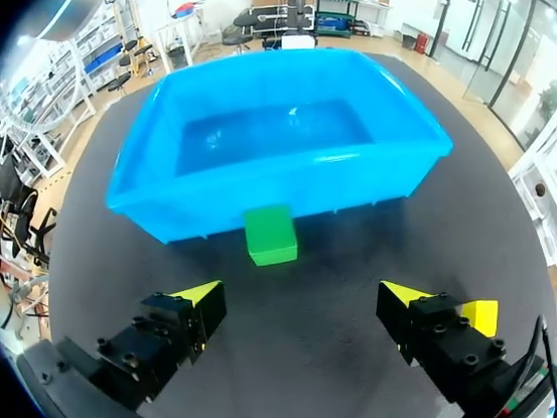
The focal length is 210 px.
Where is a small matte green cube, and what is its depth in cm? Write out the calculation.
Pixel: (271, 235)
Edge pixels: (245, 240), (295, 232)
Size in the image = sqrt((295 - 245)^2 + (240 - 232)^2) = 51 px
Physical size ≈ 3.0 cm
Distance = focal length * physical size / size in the image = 210 * 3.0 / 51 = 12.4 cm
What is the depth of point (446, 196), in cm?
17.6
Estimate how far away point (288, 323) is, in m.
0.123
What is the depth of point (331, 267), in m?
0.143
